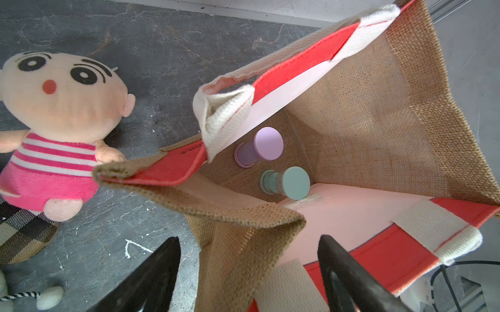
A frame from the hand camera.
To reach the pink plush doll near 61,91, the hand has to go left.
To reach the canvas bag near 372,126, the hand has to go right.
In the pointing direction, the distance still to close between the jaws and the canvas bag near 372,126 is 13.4 centimetres.
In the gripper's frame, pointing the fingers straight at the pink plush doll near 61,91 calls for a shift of 19.9 centimetres left and 5.6 centimetres up.
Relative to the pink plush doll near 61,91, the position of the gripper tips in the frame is lower.
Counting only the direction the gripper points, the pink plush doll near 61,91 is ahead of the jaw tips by 12.9 centimetres.
